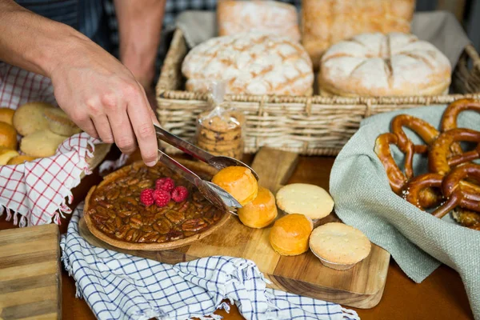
<question>Seen from the camera, which is farther off, the pecan pie or the crusty bread roll at (384, 66)? Tell me briefly.</question>
<answer>the crusty bread roll</answer>
<question>From where this photo was taken, how far away is the metal tong? (Unit: cm) Tell me briefly.</question>
<answer>Its depth is about 106.2 centimeters.</answer>
<question>Need to know how long the pecan pie is before moving on. (Unit: cm) Tell me briefly.</question>
<answer>Looks like 21.3 centimeters.</answer>
<question>From this vantage point, how far off is the wooden tray at (278, 266)? (Unit: cm) Tell me briefly.</question>
<answer>103.5 centimeters from the camera.</answer>
<question>What would the wooden tray at (278, 266) measure tip to tip? (Unit: cm) Tell me briefly.</question>
<answer>Best guess, 43.6 centimeters.</answer>
<question>The length of the crusty bread roll at (384, 66) is what? (Unit: cm) Tell me briefly.</question>
<answer>Maybe 23.3 centimeters.</answer>
